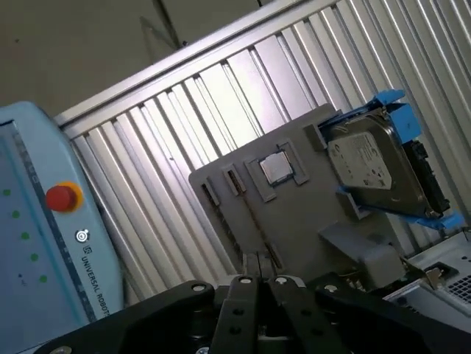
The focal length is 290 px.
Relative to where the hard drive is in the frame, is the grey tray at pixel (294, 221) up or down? down
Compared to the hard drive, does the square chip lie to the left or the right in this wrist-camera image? left
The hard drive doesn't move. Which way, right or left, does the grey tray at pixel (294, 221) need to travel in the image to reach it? right
